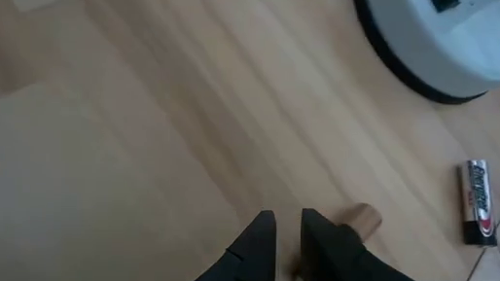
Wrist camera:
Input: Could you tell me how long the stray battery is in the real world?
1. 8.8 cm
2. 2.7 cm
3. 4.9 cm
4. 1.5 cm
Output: 3.
